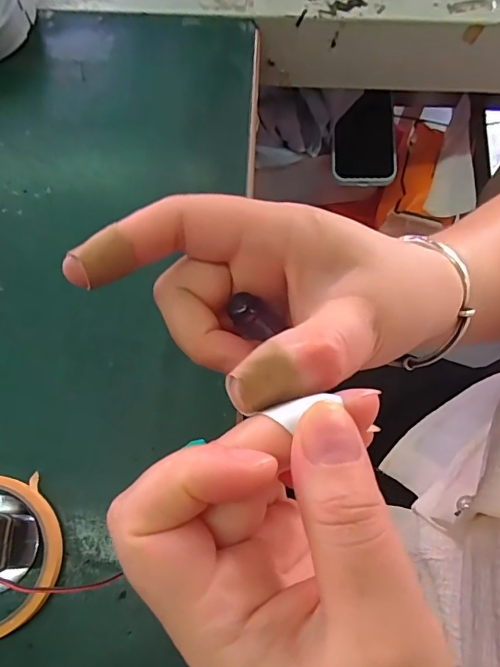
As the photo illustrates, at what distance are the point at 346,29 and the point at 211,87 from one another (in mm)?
117

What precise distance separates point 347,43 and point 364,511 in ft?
1.40

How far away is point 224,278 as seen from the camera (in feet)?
0.60

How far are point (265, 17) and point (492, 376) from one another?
0.34 m

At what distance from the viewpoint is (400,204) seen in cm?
60.8

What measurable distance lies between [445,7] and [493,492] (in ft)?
1.27

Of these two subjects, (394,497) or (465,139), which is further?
(465,139)

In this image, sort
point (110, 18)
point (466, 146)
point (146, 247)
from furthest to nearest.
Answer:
point (466, 146) > point (110, 18) > point (146, 247)

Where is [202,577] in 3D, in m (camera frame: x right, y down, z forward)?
(-0.012, 0.062, 0.105)

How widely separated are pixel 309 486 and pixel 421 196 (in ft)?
1.86

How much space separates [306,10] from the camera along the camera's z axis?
40.9cm

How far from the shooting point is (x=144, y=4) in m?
0.41

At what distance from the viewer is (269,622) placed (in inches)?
4.17

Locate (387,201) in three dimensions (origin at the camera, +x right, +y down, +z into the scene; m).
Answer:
(0.178, -0.162, 0.637)

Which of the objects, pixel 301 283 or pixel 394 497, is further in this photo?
pixel 394 497

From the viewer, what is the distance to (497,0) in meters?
0.42

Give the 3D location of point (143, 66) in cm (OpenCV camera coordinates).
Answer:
(-8.7, -20.9, 40.9)

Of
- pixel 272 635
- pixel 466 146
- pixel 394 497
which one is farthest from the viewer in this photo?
pixel 466 146

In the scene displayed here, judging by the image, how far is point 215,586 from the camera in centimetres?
10.6

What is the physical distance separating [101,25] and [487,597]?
474 mm

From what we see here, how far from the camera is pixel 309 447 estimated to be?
4.57 inches

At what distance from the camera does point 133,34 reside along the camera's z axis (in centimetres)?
40.4

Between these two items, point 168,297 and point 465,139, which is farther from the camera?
point 465,139
